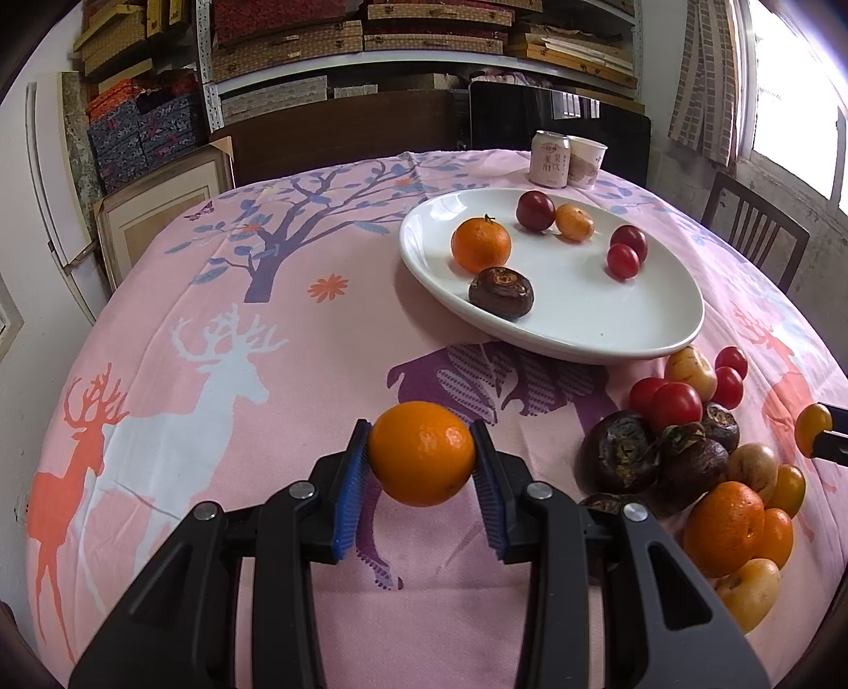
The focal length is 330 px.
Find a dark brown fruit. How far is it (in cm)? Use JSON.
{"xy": [498, 290], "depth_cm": 19.1}
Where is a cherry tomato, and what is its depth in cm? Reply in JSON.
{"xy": [623, 262], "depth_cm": 23.2}
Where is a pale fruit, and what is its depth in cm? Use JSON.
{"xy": [687, 364], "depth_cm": 14.6}
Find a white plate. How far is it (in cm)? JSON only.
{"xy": [587, 317], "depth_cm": 20.8}
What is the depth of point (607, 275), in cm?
24.8
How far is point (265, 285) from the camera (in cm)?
25.7
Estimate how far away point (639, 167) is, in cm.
113.9
